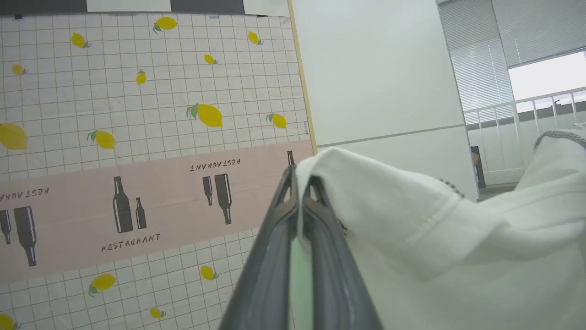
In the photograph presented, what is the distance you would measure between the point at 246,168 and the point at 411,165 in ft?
3.097

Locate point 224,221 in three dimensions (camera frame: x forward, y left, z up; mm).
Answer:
(815, 242, -233)

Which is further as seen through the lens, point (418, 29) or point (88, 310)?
point (418, 29)

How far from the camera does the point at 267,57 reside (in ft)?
3.072

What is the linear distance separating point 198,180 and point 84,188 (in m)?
0.346

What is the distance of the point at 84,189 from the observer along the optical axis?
2.283 feet

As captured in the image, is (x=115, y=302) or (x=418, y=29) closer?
(x=115, y=302)

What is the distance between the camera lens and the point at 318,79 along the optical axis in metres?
1.097

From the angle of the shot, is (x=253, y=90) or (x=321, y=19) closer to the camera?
(x=253, y=90)

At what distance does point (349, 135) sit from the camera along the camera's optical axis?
1.125 metres

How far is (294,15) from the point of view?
3.538 feet

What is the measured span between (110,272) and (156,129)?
49.2cm

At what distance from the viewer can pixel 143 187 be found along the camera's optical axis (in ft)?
2.455

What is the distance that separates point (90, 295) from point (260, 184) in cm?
65.0

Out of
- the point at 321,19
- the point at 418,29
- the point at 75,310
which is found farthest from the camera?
the point at 321,19

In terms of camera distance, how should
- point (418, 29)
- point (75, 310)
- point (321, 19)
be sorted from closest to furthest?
point (75, 310), point (418, 29), point (321, 19)

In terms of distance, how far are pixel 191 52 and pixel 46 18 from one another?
1.593 feet

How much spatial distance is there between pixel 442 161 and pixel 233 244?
1266 mm

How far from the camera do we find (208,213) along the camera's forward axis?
2.629 feet

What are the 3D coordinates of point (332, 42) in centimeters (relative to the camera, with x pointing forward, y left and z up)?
(113.6, -20.9, 58.5)

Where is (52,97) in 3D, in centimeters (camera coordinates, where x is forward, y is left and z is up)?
(69.6, 77.9, 19.6)

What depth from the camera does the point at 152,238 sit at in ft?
2.441

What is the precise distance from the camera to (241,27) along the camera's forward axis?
3.023 ft
